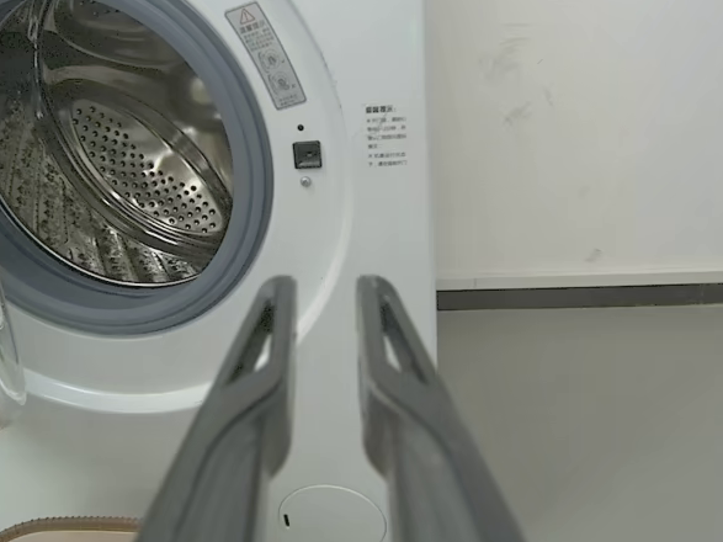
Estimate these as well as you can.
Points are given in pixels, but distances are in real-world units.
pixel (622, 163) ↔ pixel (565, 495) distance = 563 mm.
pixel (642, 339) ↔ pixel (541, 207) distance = 280 mm.
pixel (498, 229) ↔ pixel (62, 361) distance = 774 mm.
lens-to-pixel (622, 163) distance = 1047 mm.
